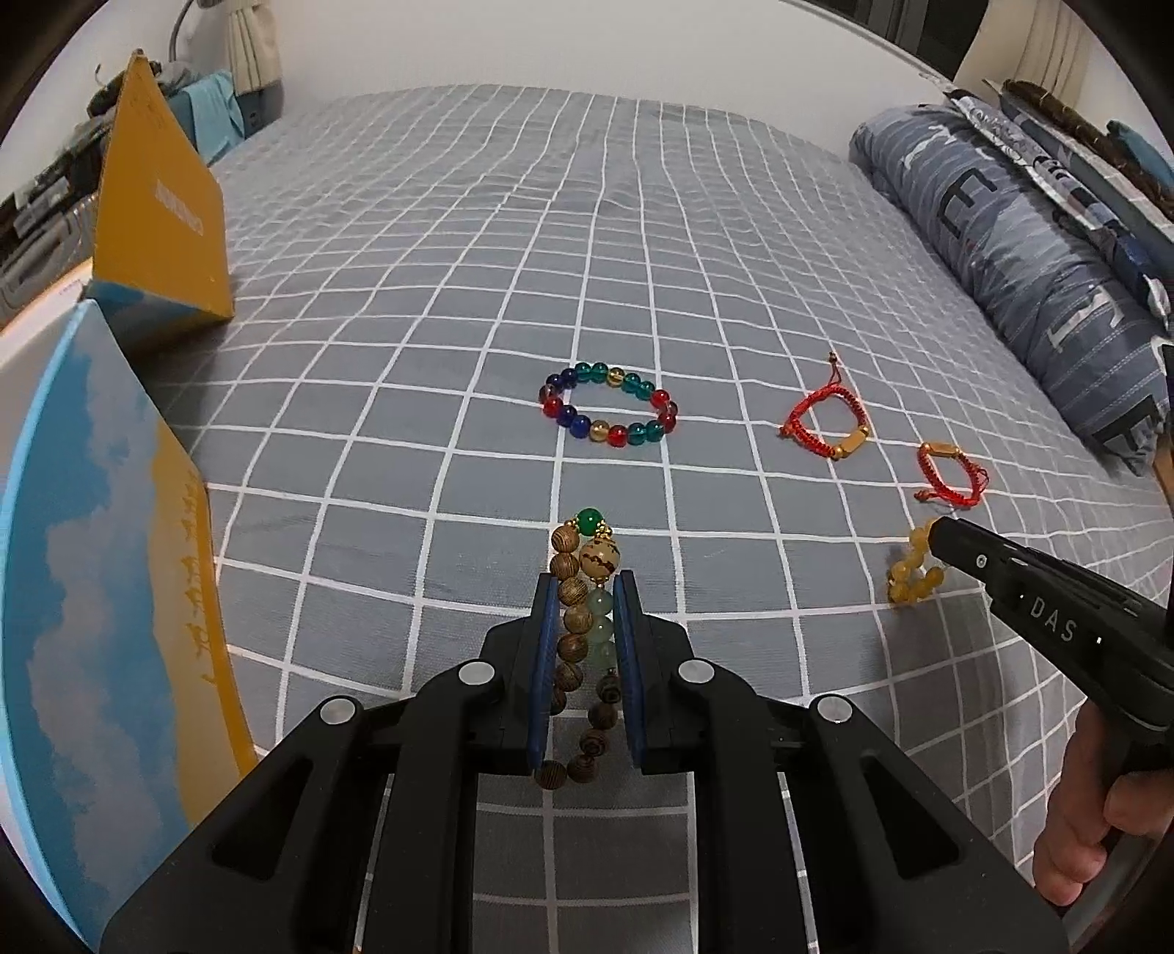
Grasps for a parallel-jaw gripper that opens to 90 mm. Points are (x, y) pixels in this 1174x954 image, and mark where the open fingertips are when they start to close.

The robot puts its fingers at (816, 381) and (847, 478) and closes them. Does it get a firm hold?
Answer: No

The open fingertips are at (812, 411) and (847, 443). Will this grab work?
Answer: No

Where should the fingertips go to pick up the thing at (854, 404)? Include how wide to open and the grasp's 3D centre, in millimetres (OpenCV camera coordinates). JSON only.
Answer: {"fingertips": [[790, 391], [869, 463]], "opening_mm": 67, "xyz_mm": [150, -34, 244]}

